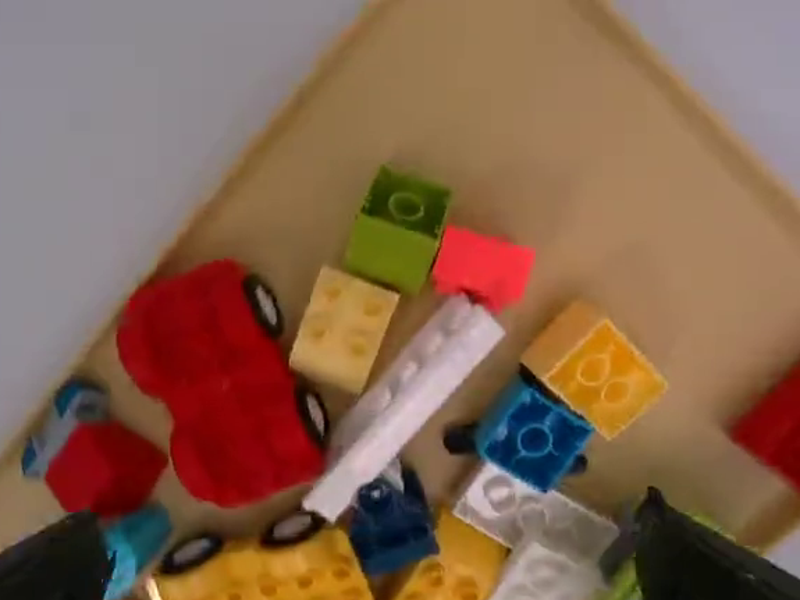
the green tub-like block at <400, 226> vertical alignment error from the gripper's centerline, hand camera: 2.2 centimeters up
